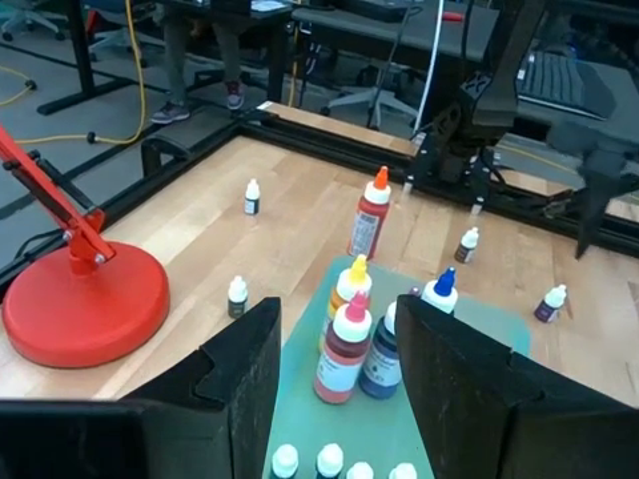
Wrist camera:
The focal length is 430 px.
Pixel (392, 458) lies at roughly 0.35m from the camera.
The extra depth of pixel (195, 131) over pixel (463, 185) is 1.99m.
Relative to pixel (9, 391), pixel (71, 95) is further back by 2.57m.
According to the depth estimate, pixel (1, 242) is 1.67m from the camera.
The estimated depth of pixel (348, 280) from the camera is 0.36m.
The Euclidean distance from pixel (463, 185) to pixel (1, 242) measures 1.82m.
